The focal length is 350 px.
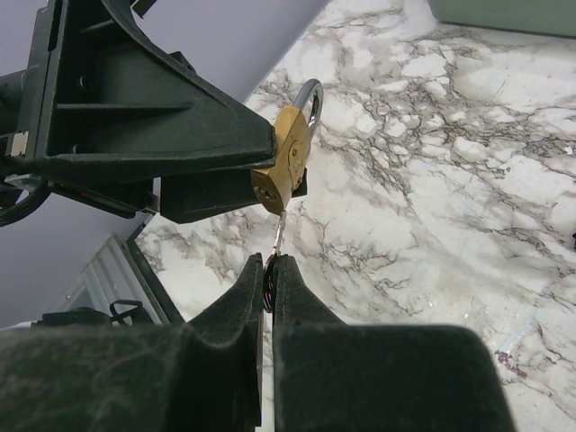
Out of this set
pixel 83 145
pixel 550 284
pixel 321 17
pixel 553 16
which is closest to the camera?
pixel 83 145

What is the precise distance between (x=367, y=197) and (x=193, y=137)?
0.306 meters

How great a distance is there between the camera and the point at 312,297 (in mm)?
97

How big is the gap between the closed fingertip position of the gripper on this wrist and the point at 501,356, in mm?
235

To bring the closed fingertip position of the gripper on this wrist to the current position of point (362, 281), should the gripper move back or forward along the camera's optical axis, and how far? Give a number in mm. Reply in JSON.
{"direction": "forward", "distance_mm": 217}

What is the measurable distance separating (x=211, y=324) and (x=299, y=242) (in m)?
0.352

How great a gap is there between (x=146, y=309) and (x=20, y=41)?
39.0 centimetres

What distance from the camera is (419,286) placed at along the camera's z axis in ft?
1.097

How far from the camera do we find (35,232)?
56.5 cm

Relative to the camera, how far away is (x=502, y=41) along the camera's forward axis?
1.328ft

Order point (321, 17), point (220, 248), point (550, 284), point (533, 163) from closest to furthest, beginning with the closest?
point (550, 284), point (533, 163), point (220, 248), point (321, 17)

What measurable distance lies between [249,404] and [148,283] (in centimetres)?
52.6

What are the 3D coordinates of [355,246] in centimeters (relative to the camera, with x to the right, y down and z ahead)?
(7.1, 3.0, 38.8)

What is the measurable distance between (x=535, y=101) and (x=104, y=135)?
0.398 metres

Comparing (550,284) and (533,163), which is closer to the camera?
(550,284)

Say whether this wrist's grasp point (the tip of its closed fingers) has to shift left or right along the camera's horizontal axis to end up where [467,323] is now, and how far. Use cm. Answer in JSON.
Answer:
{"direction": "right", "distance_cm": 15.8}

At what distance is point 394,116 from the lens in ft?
1.436

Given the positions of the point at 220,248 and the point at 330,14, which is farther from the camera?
the point at 330,14

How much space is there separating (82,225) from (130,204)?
52.3 centimetres

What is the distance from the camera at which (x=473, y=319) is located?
0.300 metres

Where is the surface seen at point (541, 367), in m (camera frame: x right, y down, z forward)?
(0.189, 0.113, 0.263)

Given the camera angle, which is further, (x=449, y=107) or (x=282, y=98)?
(x=282, y=98)

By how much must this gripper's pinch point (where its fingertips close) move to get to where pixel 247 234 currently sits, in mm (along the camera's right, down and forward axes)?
(-52, 2, 328)

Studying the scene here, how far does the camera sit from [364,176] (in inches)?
16.61

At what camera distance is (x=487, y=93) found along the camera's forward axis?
387 millimetres

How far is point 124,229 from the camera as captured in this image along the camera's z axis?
66.0 centimetres

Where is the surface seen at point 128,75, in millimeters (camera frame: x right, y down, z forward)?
(-64, -57, 138)
